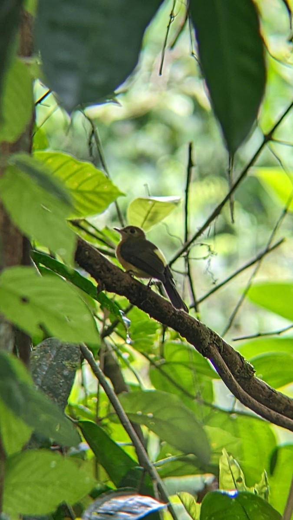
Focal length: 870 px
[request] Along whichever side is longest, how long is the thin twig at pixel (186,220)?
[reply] 6.7 inches.
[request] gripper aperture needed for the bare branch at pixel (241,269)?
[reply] 0.2 inches.
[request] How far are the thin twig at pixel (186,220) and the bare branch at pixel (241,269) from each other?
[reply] 3.3 inches.
